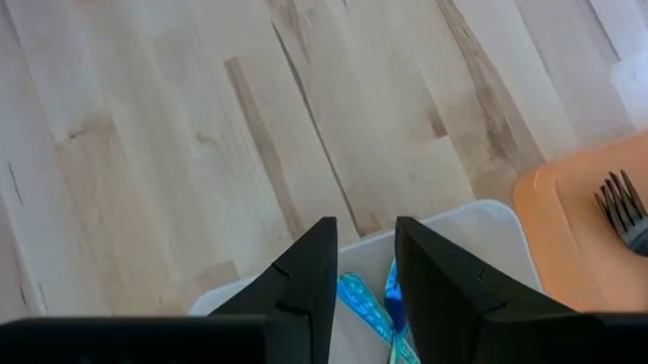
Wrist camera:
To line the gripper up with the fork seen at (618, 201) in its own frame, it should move 7.1 in right and 2.2 in down.
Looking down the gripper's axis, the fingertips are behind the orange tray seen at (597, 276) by 5.2 in.
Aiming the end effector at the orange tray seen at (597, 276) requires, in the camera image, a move down.
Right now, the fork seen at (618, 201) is 9.4 in from the gripper tips.
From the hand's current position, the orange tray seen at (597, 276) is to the right.
